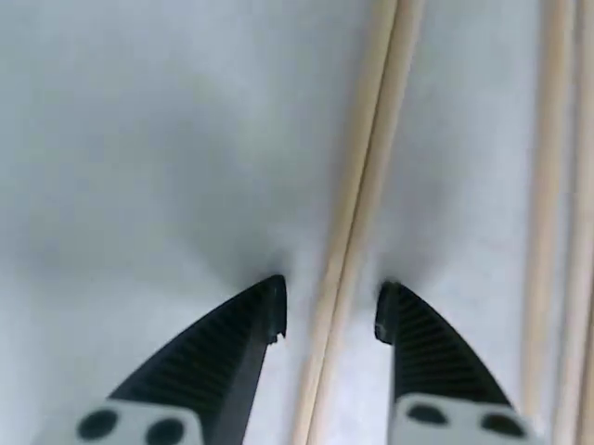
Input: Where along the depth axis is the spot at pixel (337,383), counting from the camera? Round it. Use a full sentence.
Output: In camera coordinates, the spot at pixel (337,383) has a depth of 0.15 meters.
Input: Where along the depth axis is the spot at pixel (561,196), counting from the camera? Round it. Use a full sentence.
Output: In camera coordinates, the spot at pixel (561,196) has a depth of 0.13 meters.
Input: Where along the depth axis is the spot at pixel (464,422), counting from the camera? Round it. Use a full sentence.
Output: In camera coordinates, the spot at pixel (464,422) has a depth of 0.08 meters.
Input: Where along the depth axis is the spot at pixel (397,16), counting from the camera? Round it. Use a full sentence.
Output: In camera coordinates, the spot at pixel (397,16) has a depth of 0.12 meters.
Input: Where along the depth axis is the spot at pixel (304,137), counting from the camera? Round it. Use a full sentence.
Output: In camera coordinates, the spot at pixel (304,137) has a depth of 0.12 meters.
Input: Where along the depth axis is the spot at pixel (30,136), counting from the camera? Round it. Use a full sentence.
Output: In camera coordinates, the spot at pixel (30,136) has a depth of 0.12 meters.
